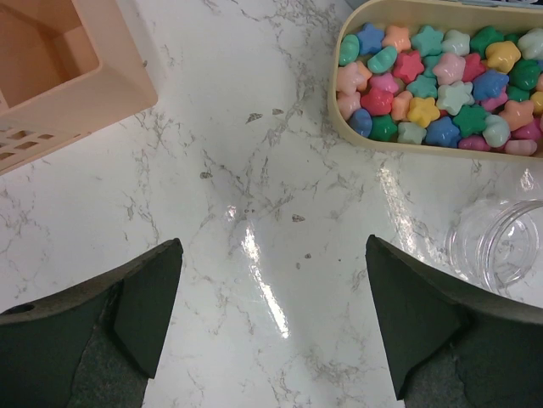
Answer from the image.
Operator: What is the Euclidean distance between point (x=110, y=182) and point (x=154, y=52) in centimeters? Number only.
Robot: 11.5
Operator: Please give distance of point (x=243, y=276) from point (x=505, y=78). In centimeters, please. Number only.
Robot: 25.4
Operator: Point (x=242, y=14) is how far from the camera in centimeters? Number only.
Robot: 27.0
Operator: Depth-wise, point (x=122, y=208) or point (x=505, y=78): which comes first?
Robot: point (x=505, y=78)
